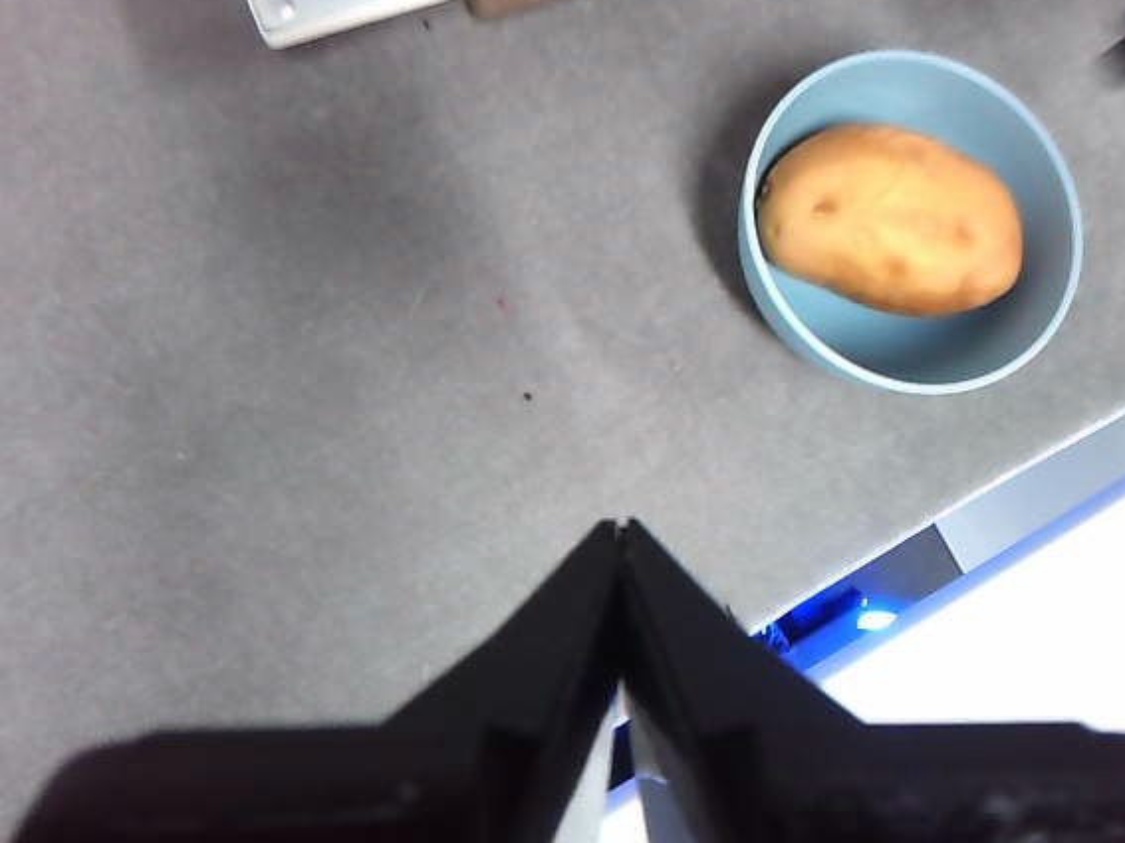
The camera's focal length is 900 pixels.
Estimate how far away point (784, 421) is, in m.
0.341
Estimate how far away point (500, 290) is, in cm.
33.1
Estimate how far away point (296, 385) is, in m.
0.313
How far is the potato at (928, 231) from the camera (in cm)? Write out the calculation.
Real size ≈ 9.1 cm
Edges: (770, 172), (1020, 266)
Size in the image = √((1020 - 770)² + (266 - 172)²) = 267 px
Depth = focal length × real size / size in the image = 900 × 9.1 / 267 = 30.7 cm
